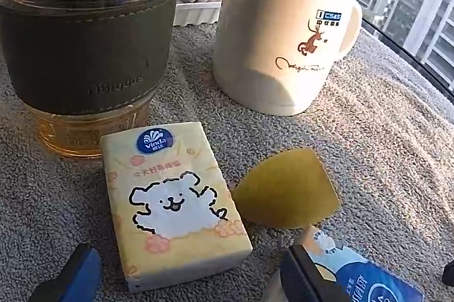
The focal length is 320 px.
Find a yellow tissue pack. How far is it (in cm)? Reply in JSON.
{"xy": [178, 226], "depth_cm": 12.8}
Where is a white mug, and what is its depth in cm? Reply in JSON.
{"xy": [283, 28], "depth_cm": 17.1}
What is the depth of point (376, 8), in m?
0.902
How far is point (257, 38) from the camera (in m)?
0.183
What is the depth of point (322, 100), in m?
0.243
